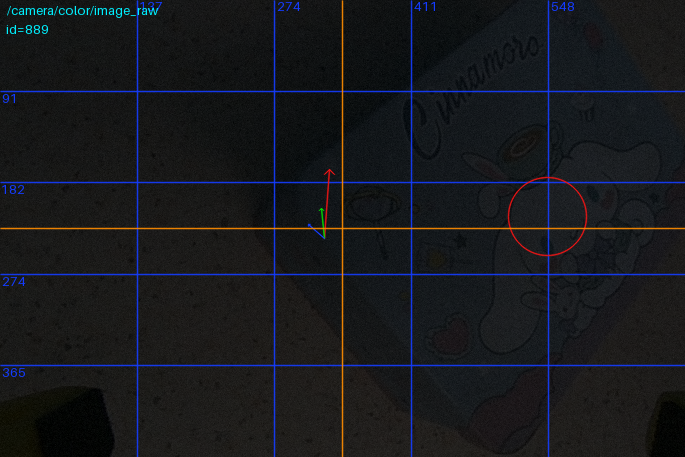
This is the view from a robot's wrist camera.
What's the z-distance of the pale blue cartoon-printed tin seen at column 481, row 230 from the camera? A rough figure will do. approximately 21 centimeters
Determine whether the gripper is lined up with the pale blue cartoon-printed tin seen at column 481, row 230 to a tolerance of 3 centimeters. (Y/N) N
